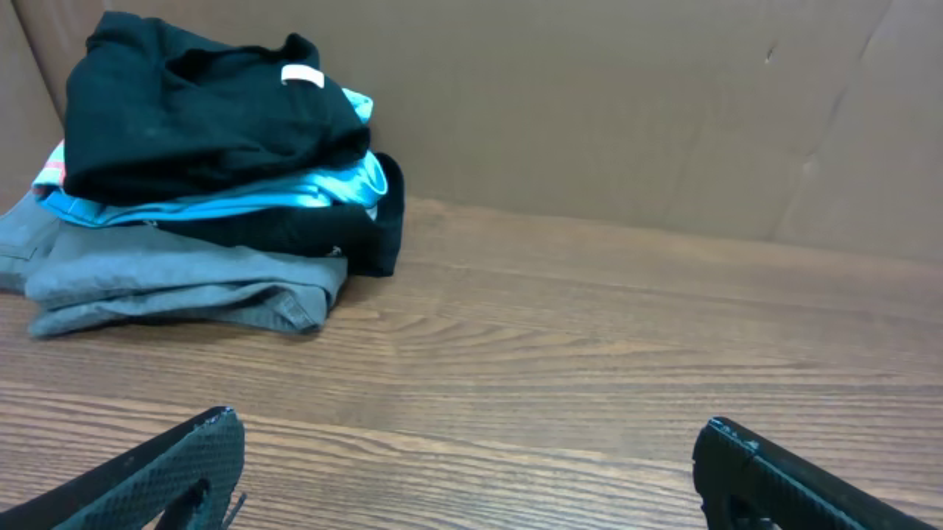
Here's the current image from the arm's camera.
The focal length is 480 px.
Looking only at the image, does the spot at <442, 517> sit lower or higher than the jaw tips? Lower
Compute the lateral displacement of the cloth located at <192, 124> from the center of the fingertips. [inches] Left: 7.8 inches
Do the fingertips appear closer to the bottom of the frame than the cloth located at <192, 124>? Yes
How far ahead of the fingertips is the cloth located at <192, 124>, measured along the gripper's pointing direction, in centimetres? 27.2 centimetres
